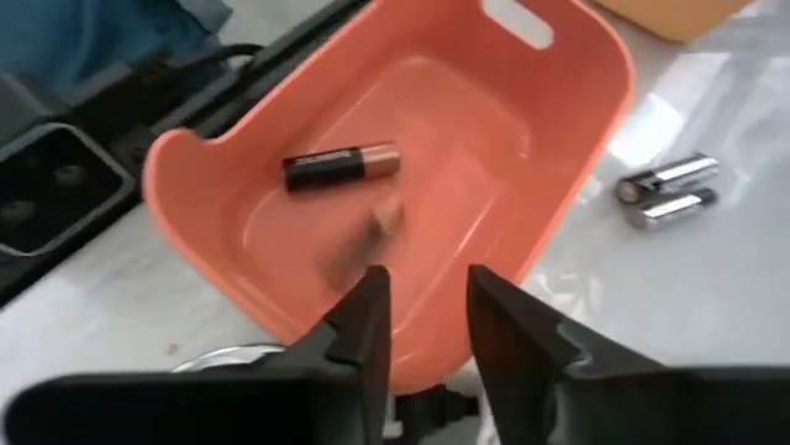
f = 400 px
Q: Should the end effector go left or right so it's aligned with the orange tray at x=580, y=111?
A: right
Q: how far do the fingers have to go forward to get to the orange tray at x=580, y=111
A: about 83 millimeters
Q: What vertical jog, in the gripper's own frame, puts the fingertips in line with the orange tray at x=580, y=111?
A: 40 millimeters up
